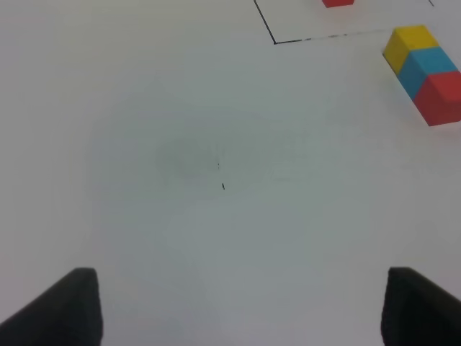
Input: gripper cam: up or down to line up with the yellow block at (407,39)?
[A] down [B] up
Output: B
Input: What's the remaining forward stroke to the cyan-blue block at (423,63)?
[A] 25.2 cm [B] 17.1 cm [C] 37.3 cm
Output: C
Input: How far left/right must the TCP travel to sit in line with the cyan-blue block at (423,63)?
[A] 19.8 cm to the left [B] 19.8 cm to the right
Output: B
Input: Please report the distance between the fingertips and the red cube at (437,100).
[A] 20.2 cm [B] 10.2 cm [C] 40.0 cm [D] 5.1 cm
Output: C
Input: What's the camera depth reading for the yellow block at (407,39)?
[A] 23.9 cm [B] 100.0 cm [C] 11.7 cm [D] 48.9 cm
Output: D
Input: To center the gripper on the yellow block at (407,39), go left or right?
[A] left [B] right
Output: B
